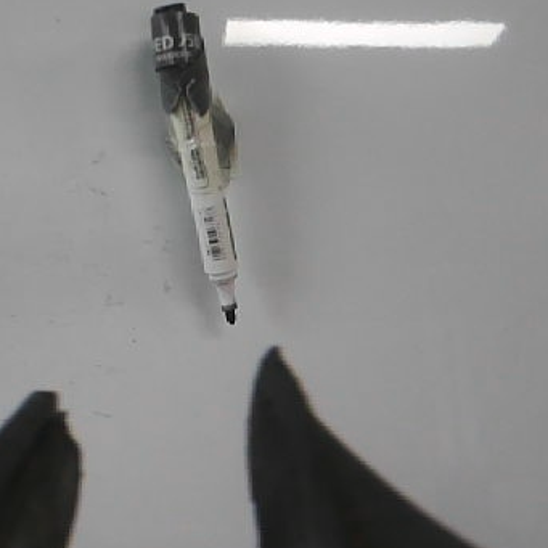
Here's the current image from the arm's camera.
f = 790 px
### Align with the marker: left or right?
Right

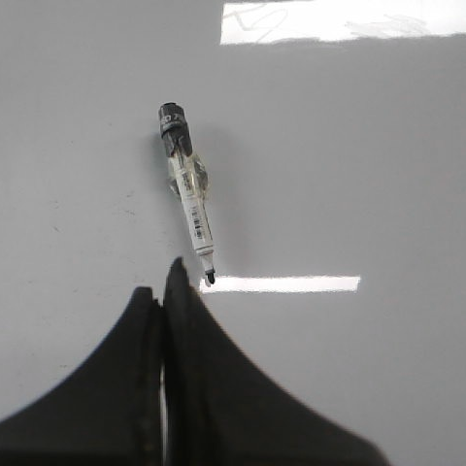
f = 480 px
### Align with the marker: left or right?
Right

